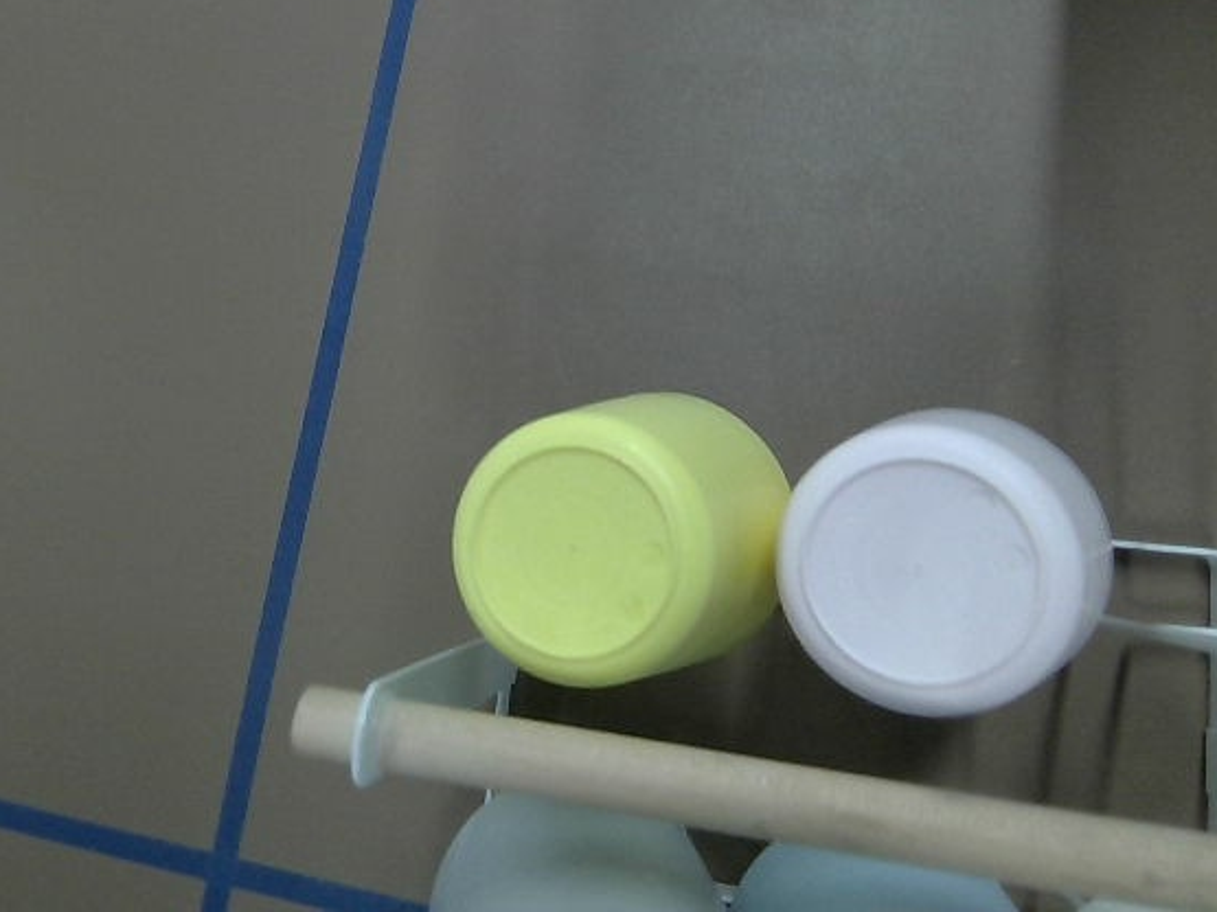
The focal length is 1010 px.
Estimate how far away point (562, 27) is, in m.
0.41
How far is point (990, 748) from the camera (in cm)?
33.2
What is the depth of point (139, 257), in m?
0.42
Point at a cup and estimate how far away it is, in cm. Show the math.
Position in the image: (946, 551)
Opposite edges: (877, 427), (1013, 698)
Apparent span = √((1013 − 877)² + (698 − 427)²) = 303 px
Physical span ≈ 5.7 cm
Depth = focal length × physical span ÷ apparent span = 1010 × 5.7 ÷ 303 = 19.0 cm
